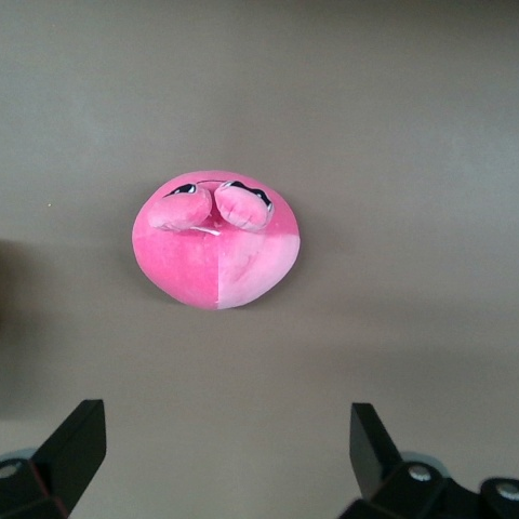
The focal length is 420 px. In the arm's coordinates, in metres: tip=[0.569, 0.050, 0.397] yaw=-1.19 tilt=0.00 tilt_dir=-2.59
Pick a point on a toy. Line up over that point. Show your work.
Toy: pixel (215, 241)
Going straight down, the gripper lands at: (247, 284)
Offset right in the image ≈ -0.030 m
Offset up in the image ≈ 0.049 m
Image right, in the arm's axes = (cos(yaw), sin(yaw)) = (cos(-1.19), sin(-1.19)) = (0.372, -0.928)
Image up, in the arm's axes = (-sin(yaw), cos(yaw)) = (0.928, 0.372)
Move = offset right × image right + offset up × image up = -0.030 × (0.372, -0.928) + 0.049 × (0.928, 0.372) = (0.034, 0.046) m
Goal = tip + move = (0.569, 0.050) + (0.034, 0.046) = (0.603, 0.096) m
Distance to move = √(0.034² + 0.046²) = 0.057 m
Already lined up (within 0.02 m)? 0.057 ≥ 0.02, so no
